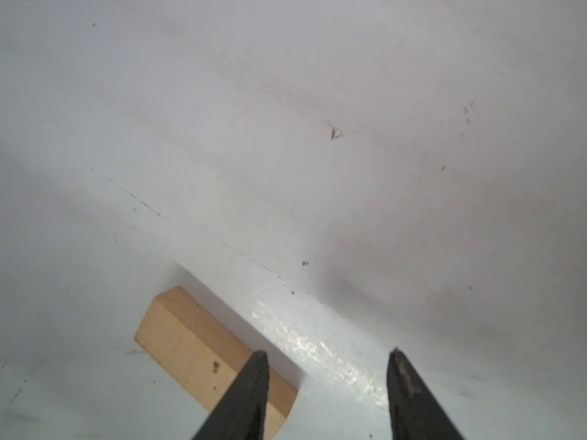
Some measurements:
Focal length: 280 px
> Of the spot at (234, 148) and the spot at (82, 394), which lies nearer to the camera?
the spot at (234, 148)
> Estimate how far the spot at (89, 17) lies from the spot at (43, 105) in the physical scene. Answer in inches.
2.0 inches
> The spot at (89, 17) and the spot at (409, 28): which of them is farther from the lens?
the spot at (89, 17)
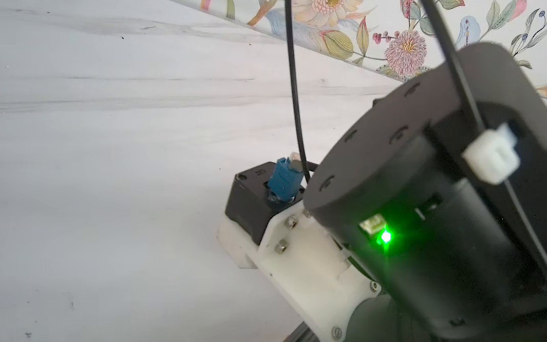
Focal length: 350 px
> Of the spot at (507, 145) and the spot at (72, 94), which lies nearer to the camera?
the spot at (507, 145)
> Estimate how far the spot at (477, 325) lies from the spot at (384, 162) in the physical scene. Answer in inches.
2.2 inches
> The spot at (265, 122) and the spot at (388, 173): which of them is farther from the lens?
the spot at (265, 122)
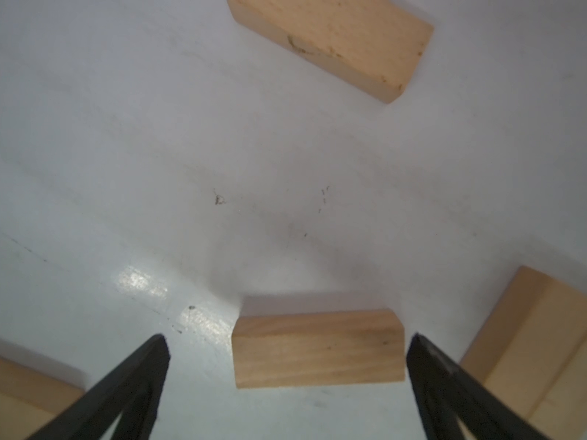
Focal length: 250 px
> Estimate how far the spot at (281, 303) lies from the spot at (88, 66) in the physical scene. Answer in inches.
5.3 inches
